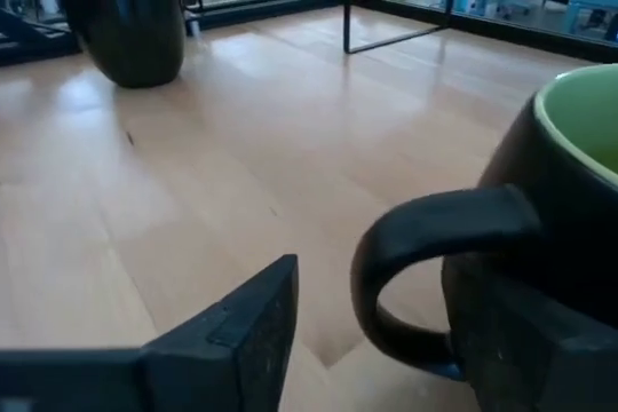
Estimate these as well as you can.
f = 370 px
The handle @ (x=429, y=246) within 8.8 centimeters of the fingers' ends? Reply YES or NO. YES
